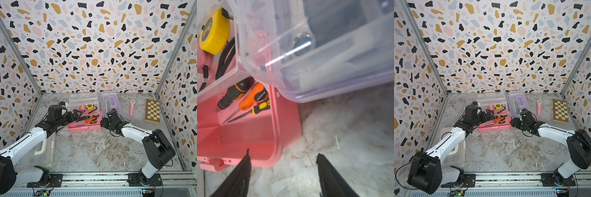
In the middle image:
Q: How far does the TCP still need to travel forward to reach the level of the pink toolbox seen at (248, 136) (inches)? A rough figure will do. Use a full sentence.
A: Only counting the approach direction, the pink toolbox seen at (248, 136) is forward of the fingertip plane by 5in.
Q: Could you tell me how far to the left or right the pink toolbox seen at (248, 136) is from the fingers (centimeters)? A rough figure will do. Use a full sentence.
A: The left/right displacement of the pink toolbox seen at (248, 136) relative to the tool tip is 8cm left.
